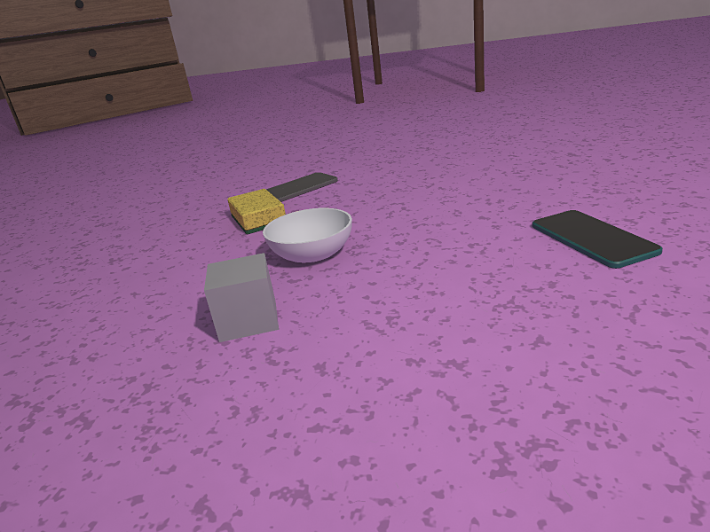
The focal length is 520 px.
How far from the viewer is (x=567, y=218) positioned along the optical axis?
665 mm

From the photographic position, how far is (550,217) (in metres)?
0.67

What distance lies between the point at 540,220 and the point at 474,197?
147 millimetres

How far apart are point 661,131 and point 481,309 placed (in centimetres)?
71.1

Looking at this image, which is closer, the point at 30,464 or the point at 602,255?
the point at 30,464

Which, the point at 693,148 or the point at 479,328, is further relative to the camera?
the point at 693,148

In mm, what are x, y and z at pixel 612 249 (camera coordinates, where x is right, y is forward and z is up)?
(287, 577, 18)

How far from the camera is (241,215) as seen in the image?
767 mm

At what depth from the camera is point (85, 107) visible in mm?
1998

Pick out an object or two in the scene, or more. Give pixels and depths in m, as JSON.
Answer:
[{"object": "bowl", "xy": [308, 230], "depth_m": 0.720}, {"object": "phone", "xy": [597, 238], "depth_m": 0.604}, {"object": "sponge", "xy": [255, 210], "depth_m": 0.773}, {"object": "cube", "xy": [240, 297], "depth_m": 0.509}]

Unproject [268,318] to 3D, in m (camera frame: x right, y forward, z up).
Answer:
(-0.088, 0.525, -0.054)

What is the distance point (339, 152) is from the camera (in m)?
1.15

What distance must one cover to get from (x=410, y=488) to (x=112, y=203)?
89.2cm

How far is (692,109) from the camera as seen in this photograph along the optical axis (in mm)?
1093

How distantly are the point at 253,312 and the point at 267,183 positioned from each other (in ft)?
1.76

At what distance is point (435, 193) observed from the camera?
2.736ft

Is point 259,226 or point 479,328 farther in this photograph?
point 259,226

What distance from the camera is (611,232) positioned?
0.61 metres
